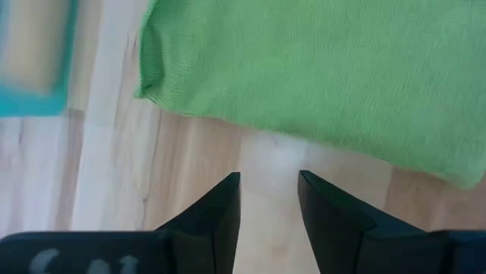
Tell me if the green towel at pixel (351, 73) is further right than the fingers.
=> Yes
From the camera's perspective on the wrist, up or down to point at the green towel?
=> up
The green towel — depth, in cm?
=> 12.8
